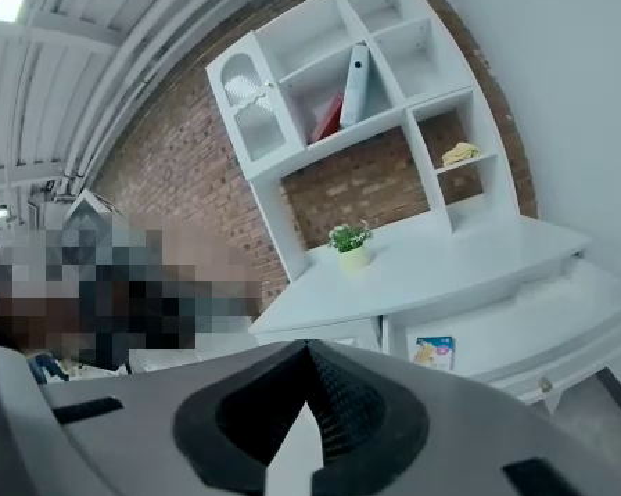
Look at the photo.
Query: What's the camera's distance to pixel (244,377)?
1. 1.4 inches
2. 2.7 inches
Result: 2. 2.7 inches
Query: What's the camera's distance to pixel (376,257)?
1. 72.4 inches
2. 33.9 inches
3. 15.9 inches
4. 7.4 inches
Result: 2. 33.9 inches
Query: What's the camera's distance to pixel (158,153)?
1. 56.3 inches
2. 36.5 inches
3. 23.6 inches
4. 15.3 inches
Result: 1. 56.3 inches
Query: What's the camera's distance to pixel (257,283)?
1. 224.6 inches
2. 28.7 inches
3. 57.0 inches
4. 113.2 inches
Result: 3. 57.0 inches
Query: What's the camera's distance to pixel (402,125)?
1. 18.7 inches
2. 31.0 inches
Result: 2. 31.0 inches
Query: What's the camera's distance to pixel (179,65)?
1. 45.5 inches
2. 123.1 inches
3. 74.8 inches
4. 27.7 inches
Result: 1. 45.5 inches
